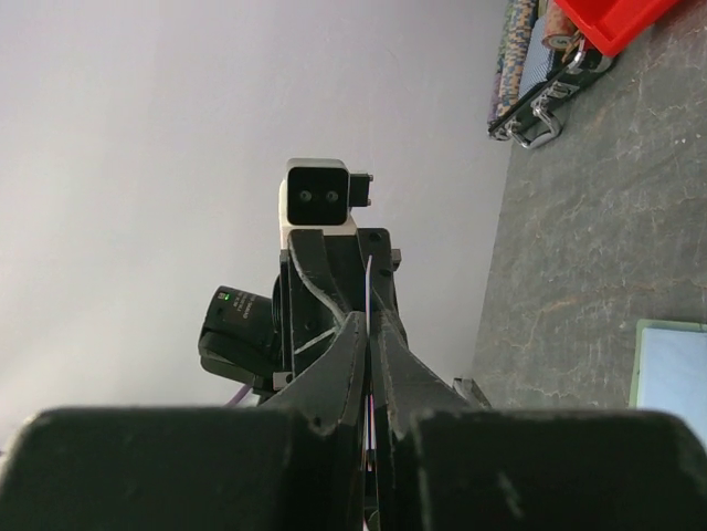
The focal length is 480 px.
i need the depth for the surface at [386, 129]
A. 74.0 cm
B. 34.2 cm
A

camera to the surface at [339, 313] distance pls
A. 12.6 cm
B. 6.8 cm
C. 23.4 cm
C

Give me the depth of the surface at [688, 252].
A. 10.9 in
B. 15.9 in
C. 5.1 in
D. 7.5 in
A

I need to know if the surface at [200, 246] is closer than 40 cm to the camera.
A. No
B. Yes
A

